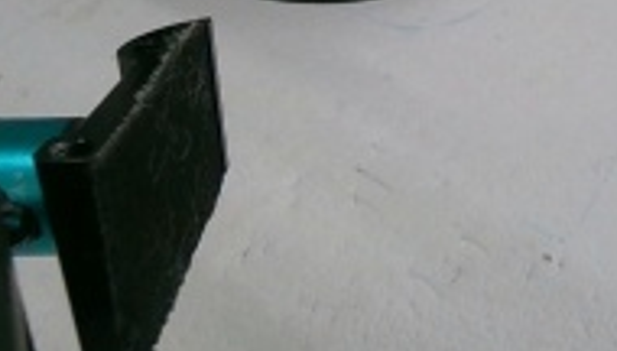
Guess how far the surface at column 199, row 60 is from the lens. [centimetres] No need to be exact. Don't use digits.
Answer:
Ten centimetres.
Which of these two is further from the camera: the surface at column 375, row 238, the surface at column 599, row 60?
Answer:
The surface at column 599, row 60.
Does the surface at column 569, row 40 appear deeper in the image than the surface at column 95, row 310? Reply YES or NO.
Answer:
YES.
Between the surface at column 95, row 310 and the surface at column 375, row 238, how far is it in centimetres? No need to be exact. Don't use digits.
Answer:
Thirteen centimetres.
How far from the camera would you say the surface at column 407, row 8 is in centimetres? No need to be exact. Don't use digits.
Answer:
Twenty-seven centimetres.
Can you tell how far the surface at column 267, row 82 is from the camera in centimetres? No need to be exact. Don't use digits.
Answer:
Twenty-four centimetres.
